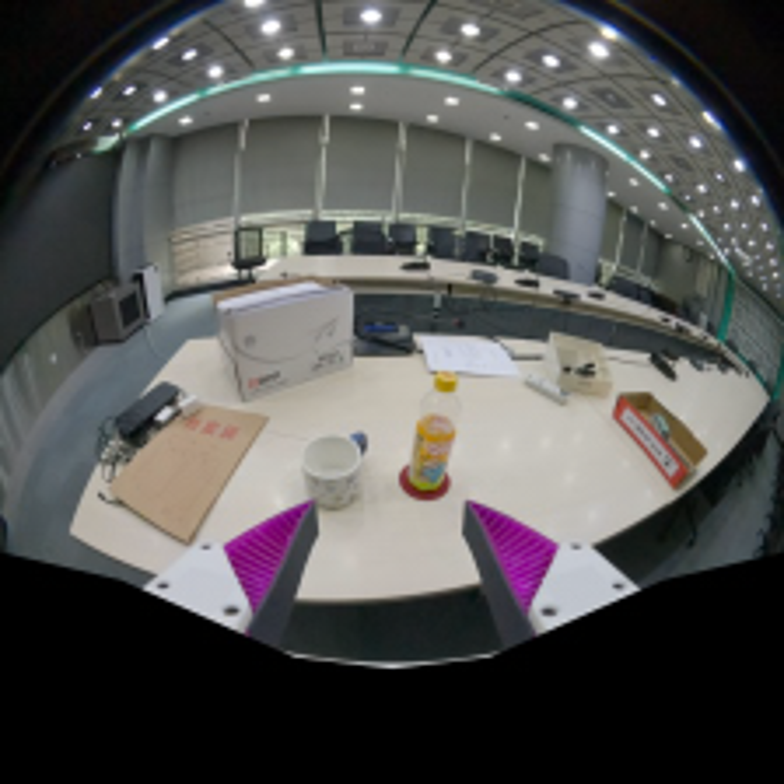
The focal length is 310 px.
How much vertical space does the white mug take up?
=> Approx. 8.2 cm.
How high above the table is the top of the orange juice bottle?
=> Approx. 21.1 cm.
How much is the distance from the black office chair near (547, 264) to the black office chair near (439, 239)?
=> Approx. 230.1 cm.
